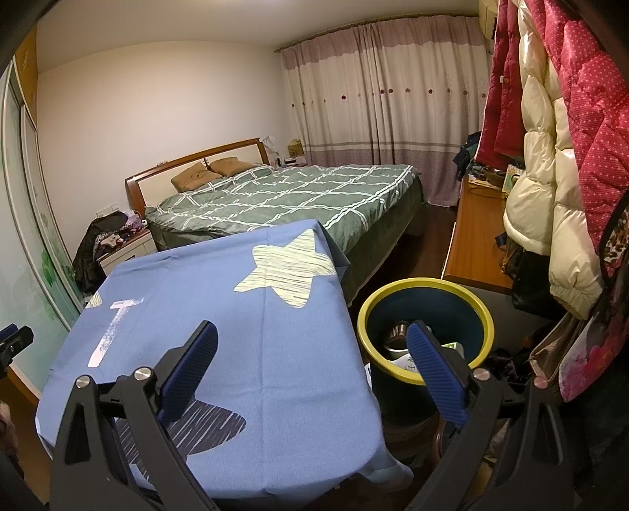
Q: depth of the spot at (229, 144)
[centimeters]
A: approx. 270.4 centimeters
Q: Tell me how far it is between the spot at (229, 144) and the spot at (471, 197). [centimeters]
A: approx. 274.0 centimeters
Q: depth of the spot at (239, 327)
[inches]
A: approx. 13.1 inches
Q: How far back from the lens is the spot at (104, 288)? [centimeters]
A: approx. 48.0 centimeters
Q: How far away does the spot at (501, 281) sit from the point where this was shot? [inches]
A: approx. 21.3 inches
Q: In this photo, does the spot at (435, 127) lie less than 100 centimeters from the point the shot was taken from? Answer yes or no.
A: no
